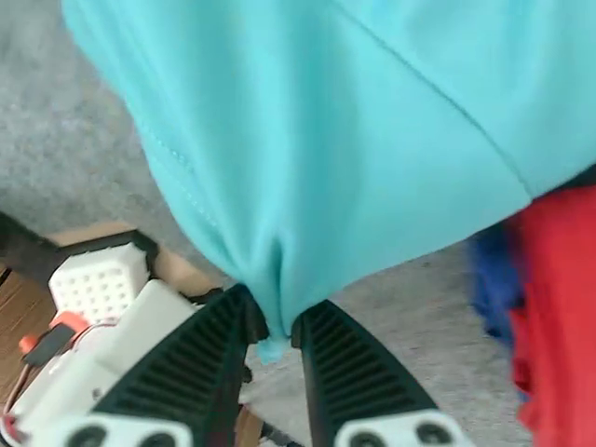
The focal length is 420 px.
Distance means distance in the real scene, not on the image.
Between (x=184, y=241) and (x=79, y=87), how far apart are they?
82 mm

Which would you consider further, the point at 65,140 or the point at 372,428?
the point at 65,140

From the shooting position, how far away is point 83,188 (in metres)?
0.20

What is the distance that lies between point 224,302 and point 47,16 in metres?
0.13

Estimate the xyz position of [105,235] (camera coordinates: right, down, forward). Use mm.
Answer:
(-99, 8, 221)

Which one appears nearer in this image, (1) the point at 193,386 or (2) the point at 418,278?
(1) the point at 193,386

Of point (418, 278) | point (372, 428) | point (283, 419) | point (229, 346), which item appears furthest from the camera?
point (283, 419)

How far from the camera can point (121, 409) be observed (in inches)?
3.14

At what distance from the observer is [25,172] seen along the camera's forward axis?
204mm

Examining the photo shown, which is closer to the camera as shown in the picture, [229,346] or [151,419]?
[151,419]

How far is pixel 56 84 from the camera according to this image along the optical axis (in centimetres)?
17.2

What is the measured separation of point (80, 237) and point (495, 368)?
0.23m

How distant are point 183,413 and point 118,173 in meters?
0.14

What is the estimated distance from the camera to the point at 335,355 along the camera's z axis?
0.324ft

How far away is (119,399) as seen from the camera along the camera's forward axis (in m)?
0.08

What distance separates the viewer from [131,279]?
23.3cm

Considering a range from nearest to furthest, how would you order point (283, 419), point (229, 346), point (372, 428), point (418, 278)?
point (372, 428), point (229, 346), point (418, 278), point (283, 419)

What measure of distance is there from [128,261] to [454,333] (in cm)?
17.6

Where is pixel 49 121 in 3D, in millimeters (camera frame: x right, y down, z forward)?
(-106, -43, 183)

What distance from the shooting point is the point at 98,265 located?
23.0 centimetres

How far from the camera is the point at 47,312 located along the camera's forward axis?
0.27 m

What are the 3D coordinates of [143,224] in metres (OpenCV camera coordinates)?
(-0.075, 0.002, 0.210)

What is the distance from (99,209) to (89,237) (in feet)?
0.08
